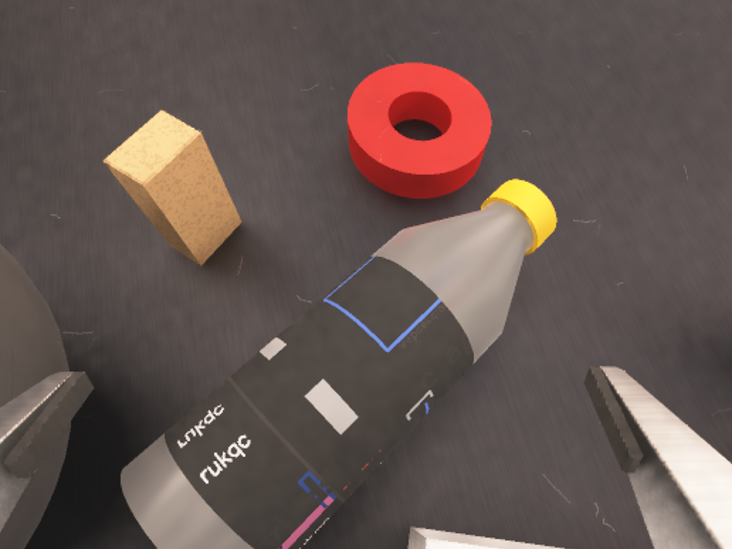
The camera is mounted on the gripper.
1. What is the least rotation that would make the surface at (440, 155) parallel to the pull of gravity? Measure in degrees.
approx. 90°
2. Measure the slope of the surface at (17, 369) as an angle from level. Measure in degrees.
approx. 89°
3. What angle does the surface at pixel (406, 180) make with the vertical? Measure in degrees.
approx. 0°
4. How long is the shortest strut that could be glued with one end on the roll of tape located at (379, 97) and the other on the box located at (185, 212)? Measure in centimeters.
approx. 6.4cm
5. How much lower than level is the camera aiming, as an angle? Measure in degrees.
approx. 64°
